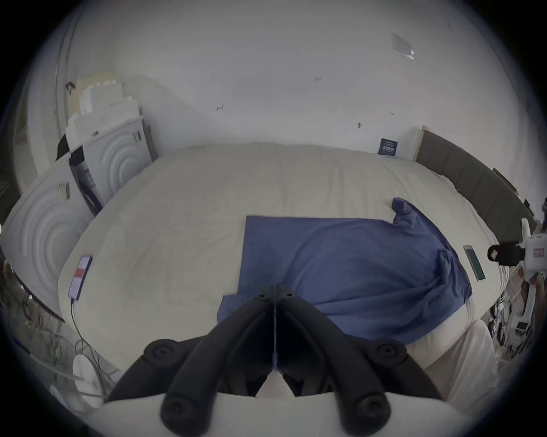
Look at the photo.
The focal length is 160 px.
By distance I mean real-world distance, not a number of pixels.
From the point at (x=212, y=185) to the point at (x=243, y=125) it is 26.5 inches.
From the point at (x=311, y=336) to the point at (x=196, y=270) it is 12.5 inches.
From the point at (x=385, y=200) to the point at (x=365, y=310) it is 16.7 inches.
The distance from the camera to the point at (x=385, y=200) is 19.7 inches.
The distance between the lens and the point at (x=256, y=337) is 2.6 inches.
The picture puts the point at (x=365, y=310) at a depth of 9.6 inches.
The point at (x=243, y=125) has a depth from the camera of 38.8 inches.
